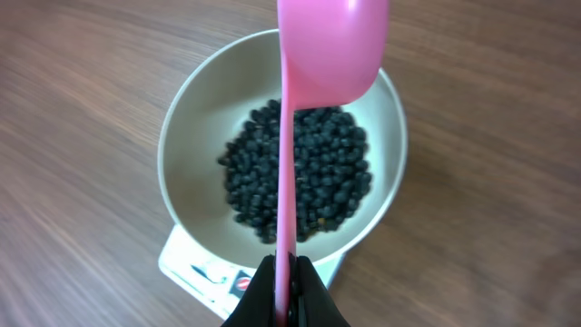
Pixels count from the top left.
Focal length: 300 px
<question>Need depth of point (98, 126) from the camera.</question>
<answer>approx. 37.2 centimetres</answer>
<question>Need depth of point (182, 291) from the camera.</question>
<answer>approx. 29.1 centimetres</answer>
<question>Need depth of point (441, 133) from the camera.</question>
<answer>approx. 26.6 centimetres</answer>
